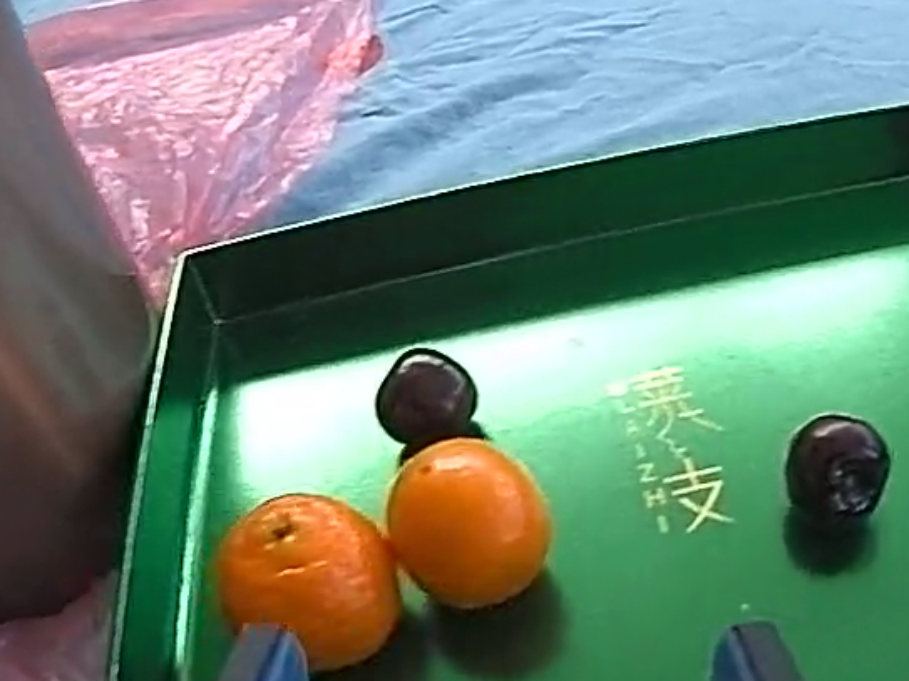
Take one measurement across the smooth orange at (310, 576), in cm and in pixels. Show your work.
Actual size ≈ 4.5 cm
Edges: (229, 533), (396, 622)
Apparent size = √((396 - 229)² + (622 - 533)²) = 189 px
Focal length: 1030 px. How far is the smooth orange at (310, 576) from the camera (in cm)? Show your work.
Distance = focal length × actual size / apparent size = 1030 × 4.5 / 189 = 24.5 cm
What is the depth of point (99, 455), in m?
0.283
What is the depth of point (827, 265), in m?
0.336
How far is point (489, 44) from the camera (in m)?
0.508
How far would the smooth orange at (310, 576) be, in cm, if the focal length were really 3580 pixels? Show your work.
Distance = focal length × actual size / apparent size = 3580 × 4.5 / 189 = 85.2 cm
